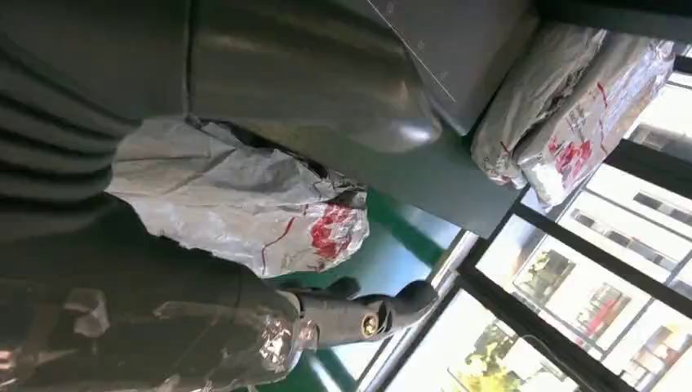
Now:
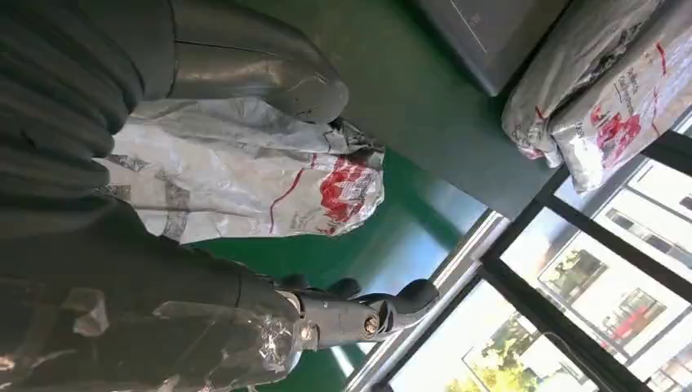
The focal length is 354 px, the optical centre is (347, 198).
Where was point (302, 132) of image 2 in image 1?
[296, 188]
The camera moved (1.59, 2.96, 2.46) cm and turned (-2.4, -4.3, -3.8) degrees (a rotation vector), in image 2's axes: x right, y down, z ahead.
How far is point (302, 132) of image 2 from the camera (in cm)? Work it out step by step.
In image 1: (296, 188)
Lens distortion: small
Corrected for the turn = (296, 188) rotated by (2.4, 4.3, 3.8) degrees = (324, 171)
Parallax in y = 171 - 132 = 39 px
Pixels from centre = 171 - 198 = -27 px
Depth = (focal length * move down - pixels from centre * move ahead) / parallax = (354 * 2.96 - (-27) * 2.46) / 39 = (1047.84 - (-66.42)) / 39 = 1114.26 / 39 = 28.6 cm
